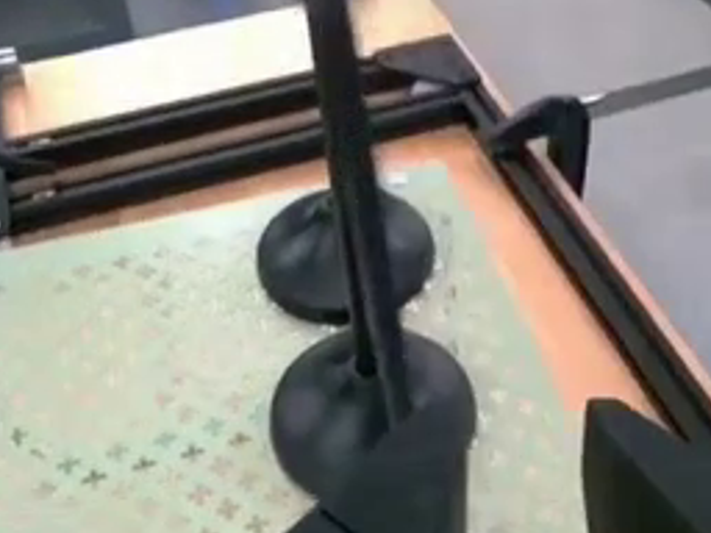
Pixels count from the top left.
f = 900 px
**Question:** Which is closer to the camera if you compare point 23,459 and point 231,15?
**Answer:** point 23,459

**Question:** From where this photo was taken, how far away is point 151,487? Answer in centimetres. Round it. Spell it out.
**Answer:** thirty centimetres

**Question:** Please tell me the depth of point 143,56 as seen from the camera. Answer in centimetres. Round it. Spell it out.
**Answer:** seventy-one centimetres

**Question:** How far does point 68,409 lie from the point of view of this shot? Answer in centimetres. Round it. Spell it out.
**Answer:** thirty-two centimetres

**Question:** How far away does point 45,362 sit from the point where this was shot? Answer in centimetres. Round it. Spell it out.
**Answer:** thirty-four centimetres

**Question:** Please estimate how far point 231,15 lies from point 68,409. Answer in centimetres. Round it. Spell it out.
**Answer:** two hundred twelve centimetres

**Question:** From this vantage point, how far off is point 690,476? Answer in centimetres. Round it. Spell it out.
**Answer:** eight centimetres

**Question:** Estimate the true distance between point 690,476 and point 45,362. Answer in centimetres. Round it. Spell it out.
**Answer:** twenty-nine centimetres

